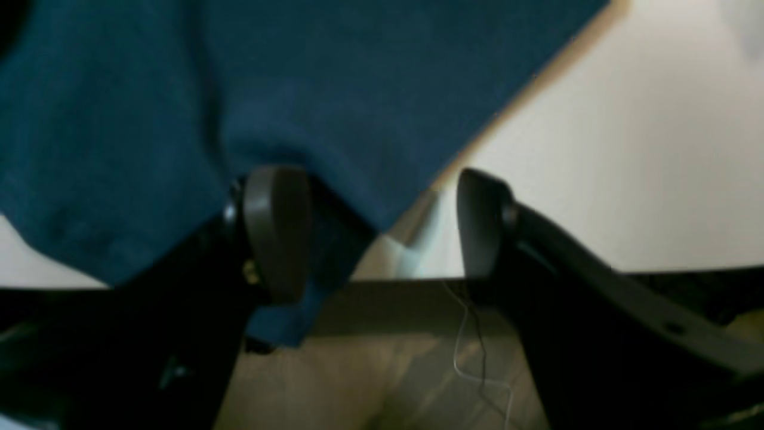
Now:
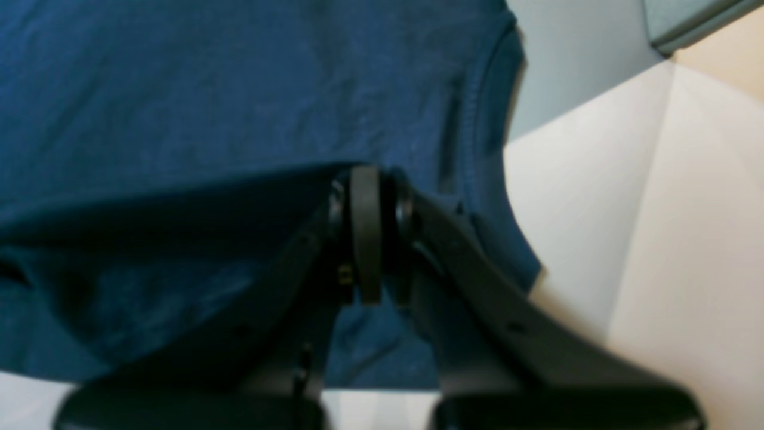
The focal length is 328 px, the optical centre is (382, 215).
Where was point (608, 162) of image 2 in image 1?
out of view
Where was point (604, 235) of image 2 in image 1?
out of view
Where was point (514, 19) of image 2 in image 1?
out of view
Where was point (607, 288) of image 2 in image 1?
out of view
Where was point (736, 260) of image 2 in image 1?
out of view
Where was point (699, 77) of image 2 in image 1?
out of view
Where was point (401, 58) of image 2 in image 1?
out of view
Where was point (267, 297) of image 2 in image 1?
on the gripper
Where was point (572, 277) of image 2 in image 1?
out of view
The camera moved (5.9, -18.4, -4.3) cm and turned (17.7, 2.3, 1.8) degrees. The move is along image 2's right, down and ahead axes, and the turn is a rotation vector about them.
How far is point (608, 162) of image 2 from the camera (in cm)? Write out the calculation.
Same point in image 1: out of view, so can't triangulate
Depth ≈ 21.6 cm
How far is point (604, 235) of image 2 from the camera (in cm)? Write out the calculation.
Same point in image 1: out of view, so can't triangulate
Depth ≈ 21.0 cm
